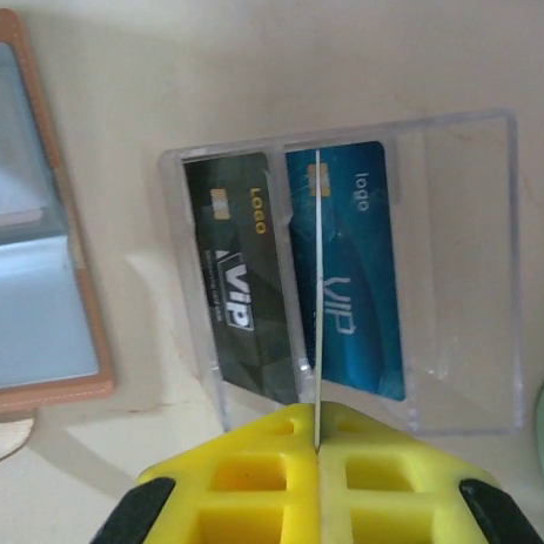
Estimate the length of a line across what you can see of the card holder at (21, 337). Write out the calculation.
True size ≈ 15.7 cm
Edge pixels: (25, 34), (25, 409)
Size in pixels = 409 − 34 = 375 px
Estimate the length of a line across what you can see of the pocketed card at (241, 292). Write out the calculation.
True size ≈ 9.0 cm
Edge pixels: (224, 158), (255, 393)
Size in pixels = √((255 − 224)² + (393 − 158)²) = 237 px
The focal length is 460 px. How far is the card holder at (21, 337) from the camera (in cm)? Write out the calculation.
Depth = focal length × true size ÷ size in pixels = 460 × 15.7 ÷ 375 = 19.3 cm
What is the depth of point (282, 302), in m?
0.16
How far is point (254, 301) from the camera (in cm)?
16.5
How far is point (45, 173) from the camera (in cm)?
18.2
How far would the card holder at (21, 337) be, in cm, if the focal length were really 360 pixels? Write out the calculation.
Depth = focal length × true size ÷ size in pixels = 360 × 15.7 ÷ 375 = 15.1 cm
